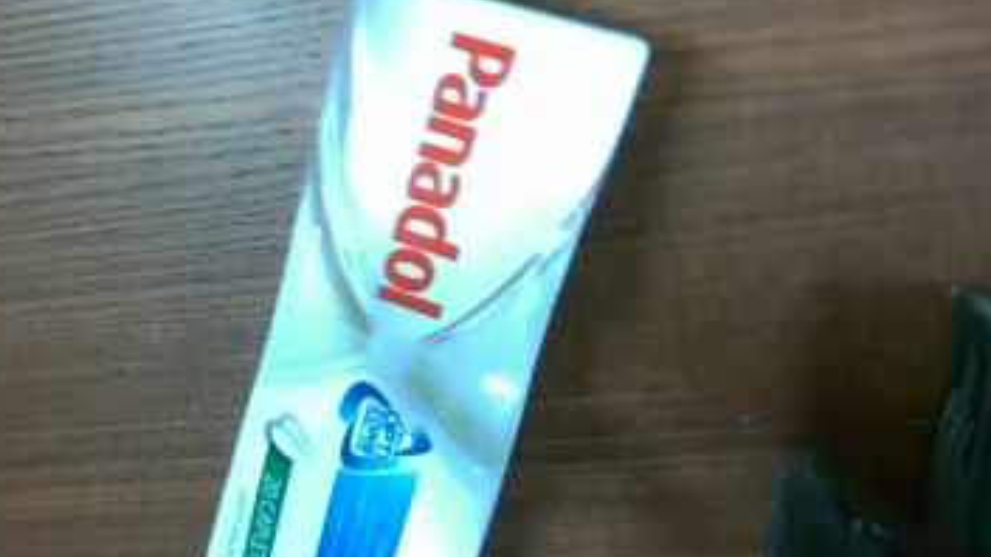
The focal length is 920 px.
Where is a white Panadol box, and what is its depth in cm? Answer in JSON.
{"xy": [482, 88], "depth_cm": 14.8}
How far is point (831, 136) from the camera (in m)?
0.159
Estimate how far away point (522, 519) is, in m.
0.188
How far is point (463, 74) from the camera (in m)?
0.149
